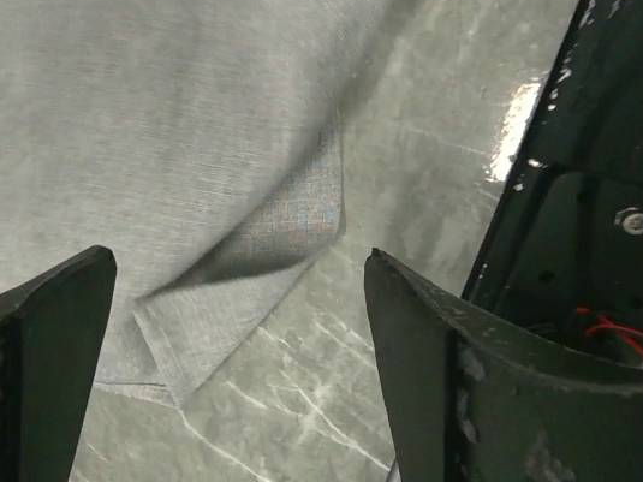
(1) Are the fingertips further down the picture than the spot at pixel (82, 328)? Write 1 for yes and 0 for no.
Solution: 0
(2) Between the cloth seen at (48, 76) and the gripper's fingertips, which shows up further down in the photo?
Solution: The gripper's fingertips
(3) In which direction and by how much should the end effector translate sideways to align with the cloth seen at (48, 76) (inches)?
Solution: Left 4 in
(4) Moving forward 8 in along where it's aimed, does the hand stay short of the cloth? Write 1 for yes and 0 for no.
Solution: 0
